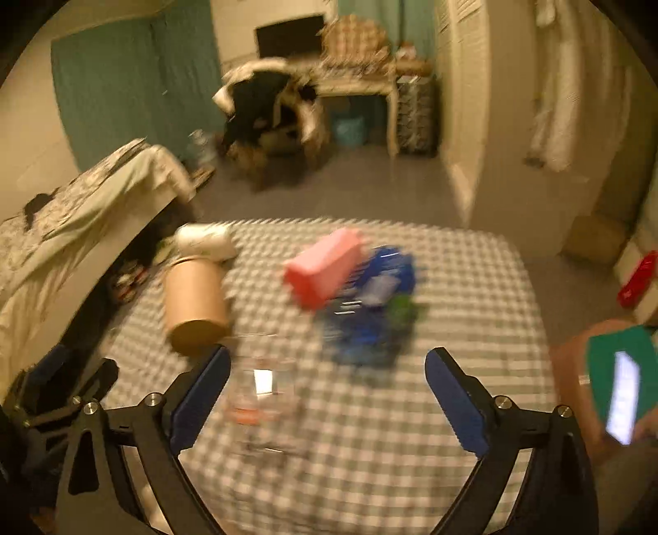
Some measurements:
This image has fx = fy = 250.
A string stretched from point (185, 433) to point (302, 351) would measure 200 mm.
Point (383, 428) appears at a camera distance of 191 mm.
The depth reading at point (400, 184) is 1586 mm.
